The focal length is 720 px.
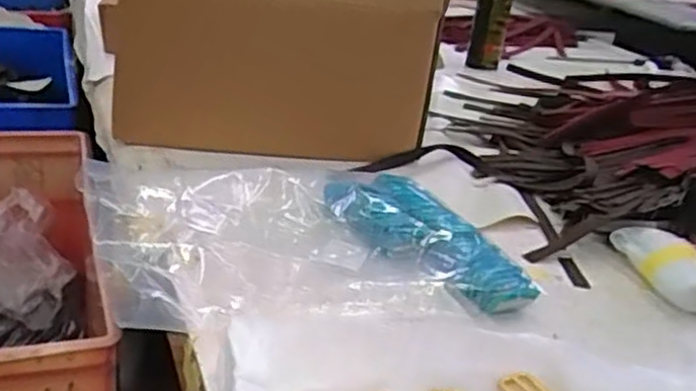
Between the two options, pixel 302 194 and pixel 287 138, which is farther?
pixel 287 138

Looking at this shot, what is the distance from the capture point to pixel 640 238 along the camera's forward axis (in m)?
0.732

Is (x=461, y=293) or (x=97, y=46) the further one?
(x=97, y=46)

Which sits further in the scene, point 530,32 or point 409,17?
point 530,32

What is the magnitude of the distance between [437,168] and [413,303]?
1.139 ft

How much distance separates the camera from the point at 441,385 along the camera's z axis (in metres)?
0.508

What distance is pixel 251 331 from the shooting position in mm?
494

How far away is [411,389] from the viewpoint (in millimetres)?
498

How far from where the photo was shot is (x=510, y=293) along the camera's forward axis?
2.002ft

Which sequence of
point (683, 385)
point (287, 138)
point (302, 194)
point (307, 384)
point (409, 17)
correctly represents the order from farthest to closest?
point (287, 138) > point (409, 17) > point (302, 194) > point (683, 385) > point (307, 384)

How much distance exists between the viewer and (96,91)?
1.079m

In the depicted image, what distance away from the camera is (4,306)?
1.430 m

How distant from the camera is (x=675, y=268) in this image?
0.673 metres

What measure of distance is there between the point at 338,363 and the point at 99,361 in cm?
63.1

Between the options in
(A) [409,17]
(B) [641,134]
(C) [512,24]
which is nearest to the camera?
(A) [409,17]

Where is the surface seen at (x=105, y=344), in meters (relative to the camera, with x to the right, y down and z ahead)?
(-0.341, 0.210, 0.995)

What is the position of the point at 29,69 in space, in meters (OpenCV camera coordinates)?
(-1.061, -0.421, 2.339)

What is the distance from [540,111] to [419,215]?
533 mm

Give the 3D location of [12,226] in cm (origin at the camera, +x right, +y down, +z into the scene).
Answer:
(-71.0, 6.6, 148.4)

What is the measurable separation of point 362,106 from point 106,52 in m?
0.467

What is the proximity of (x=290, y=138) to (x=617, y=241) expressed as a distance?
1.785 ft

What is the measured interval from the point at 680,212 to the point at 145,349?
942 mm

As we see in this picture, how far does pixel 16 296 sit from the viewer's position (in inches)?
56.94
